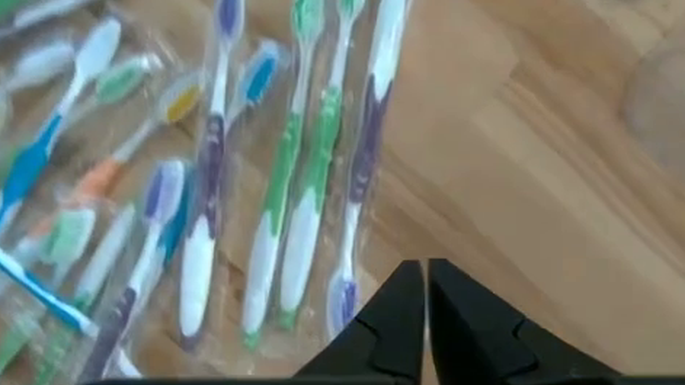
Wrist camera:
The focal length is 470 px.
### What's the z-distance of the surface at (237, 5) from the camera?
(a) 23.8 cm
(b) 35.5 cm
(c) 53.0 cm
a

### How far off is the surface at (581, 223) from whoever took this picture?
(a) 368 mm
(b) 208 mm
b

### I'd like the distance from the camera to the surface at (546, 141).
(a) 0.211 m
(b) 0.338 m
a

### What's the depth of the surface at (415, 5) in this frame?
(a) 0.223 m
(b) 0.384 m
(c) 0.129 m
a

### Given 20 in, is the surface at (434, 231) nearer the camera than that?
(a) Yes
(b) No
a

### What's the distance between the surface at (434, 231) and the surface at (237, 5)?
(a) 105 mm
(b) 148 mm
b

